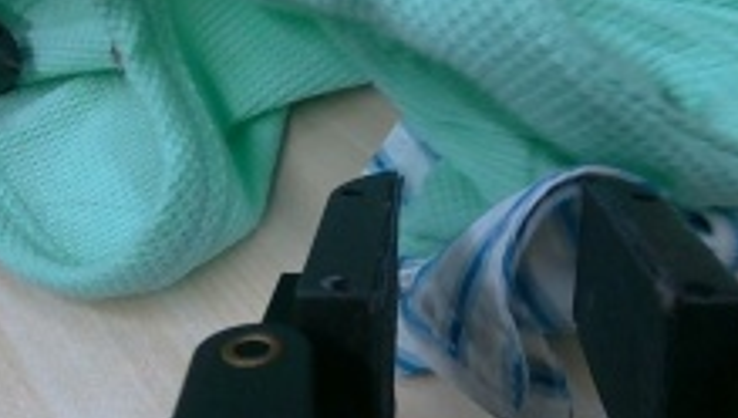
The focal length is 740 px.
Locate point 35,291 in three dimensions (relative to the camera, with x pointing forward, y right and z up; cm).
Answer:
(18.5, -8.1, -2.0)

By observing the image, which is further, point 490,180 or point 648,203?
point 490,180

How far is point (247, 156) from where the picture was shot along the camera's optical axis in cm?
18.4

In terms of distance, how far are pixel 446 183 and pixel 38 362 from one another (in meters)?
0.103

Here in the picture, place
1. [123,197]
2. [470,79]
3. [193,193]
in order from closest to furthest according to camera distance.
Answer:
1. [470,79]
2. [193,193]
3. [123,197]

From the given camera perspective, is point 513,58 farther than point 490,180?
No

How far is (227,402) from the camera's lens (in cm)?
6.4

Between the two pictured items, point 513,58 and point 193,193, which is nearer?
point 513,58

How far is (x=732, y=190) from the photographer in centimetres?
12.0

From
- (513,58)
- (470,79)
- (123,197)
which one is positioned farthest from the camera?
(123,197)

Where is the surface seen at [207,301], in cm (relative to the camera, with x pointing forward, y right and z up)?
(17.4, -3.7, -2.1)

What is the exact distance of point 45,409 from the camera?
170 mm

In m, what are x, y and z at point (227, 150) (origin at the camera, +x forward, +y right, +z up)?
(0.177, -0.033, 0.014)

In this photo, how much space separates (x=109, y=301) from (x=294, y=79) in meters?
0.070

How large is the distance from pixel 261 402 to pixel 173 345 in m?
0.113

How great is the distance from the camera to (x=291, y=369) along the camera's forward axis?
68mm

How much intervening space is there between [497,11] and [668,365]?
0.064 m

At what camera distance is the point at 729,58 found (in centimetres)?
15.7

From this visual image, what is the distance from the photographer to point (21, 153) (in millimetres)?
202

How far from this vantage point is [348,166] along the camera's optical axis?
185 millimetres

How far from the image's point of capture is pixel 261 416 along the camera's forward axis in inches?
2.46

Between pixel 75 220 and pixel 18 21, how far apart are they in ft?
0.228

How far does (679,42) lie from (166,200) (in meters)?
0.122
